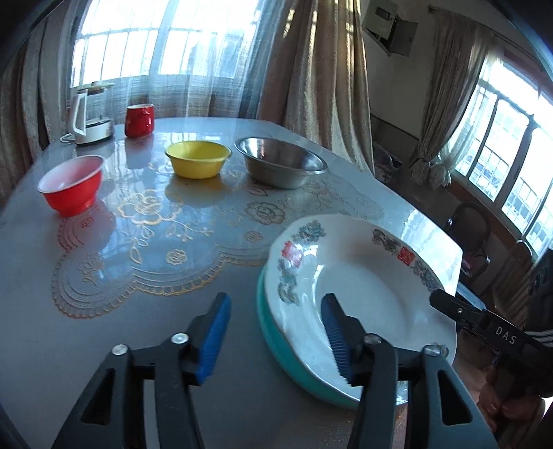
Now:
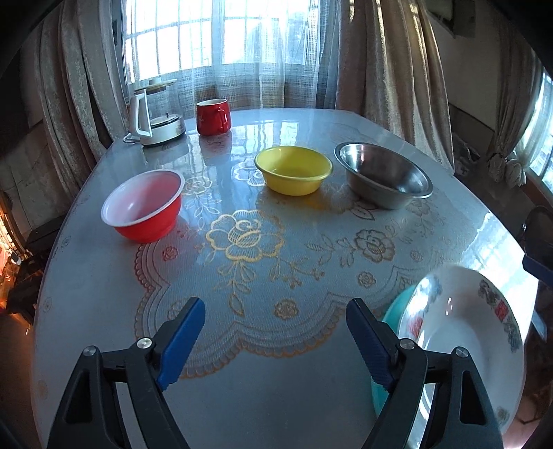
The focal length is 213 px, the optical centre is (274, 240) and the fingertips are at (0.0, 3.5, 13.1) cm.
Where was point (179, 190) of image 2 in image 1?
[100, 167]
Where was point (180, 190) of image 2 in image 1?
[101, 168]
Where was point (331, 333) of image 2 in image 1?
[216, 275]
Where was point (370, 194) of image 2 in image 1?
[266, 175]
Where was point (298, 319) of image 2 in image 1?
[186, 264]
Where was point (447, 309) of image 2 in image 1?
[337, 253]
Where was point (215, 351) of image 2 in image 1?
[114, 293]
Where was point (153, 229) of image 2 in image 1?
[75, 200]
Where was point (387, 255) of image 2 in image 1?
[277, 220]
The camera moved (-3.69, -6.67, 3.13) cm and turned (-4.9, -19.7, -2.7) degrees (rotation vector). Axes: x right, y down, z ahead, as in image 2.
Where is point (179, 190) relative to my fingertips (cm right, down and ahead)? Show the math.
Same point in image 1: (100, 167)
Lens distortion: too large to triangulate
Estimated depth ≈ 21.6 cm
Right of the camera ≈ -10.7 cm
Down from the camera ≈ -5.5 cm
Offset = (right, down, depth) − fingertips = (-10.7, -5.5, 21.6) − (0.0, 3.5, 13.1) = (-10.7, -9.0, 8.5) cm
Would closing now pinch that exact spot? no
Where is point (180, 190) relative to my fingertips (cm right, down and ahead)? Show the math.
Same point in image 1: (101, 168)
Lens distortion: too large to triangulate
Estimated depth ≈ 21.7 cm
Right of the camera ≈ -10.5 cm
Down from the camera ≈ -5.5 cm
Offset = (right, down, depth) − fingertips = (-10.5, -5.5, 21.7) − (0.0, 3.5, 13.1) = (-10.5, -9.0, 8.6) cm
Would closing now pinch that exact spot? no
